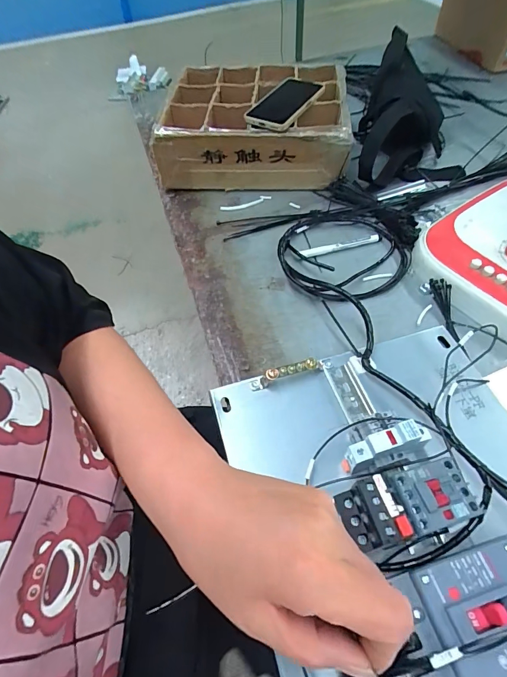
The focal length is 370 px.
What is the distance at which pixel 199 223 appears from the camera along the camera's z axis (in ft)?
2.040

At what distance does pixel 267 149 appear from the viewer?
599 millimetres

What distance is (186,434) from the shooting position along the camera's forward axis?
0.246 metres

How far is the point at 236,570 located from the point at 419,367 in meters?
0.345

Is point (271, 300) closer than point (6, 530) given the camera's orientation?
No

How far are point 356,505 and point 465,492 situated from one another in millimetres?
85

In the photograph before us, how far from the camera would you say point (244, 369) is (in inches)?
18.25

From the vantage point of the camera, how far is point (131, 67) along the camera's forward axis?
6.926ft

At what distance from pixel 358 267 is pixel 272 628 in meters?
0.465

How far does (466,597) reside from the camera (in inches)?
10.13

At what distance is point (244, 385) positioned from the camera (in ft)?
1.432

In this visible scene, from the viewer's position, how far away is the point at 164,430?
24.4 cm

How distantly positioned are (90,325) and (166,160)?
1.415ft

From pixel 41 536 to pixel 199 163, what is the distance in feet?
1.965

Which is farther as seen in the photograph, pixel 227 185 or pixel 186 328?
pixel 186 328

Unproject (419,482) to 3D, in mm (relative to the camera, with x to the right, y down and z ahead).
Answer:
(131, 114, 290)

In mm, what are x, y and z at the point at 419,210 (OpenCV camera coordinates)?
(278, -215, 615)

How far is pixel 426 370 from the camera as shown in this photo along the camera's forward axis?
1.435ft

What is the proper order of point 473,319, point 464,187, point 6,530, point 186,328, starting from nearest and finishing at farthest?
point 6,530 < point 473,319 < point 464,187 < point 186,328

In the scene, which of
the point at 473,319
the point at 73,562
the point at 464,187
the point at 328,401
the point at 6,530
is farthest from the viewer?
the point at 464,187

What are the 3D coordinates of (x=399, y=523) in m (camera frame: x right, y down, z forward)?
(0.101, 0.128, 0.254)
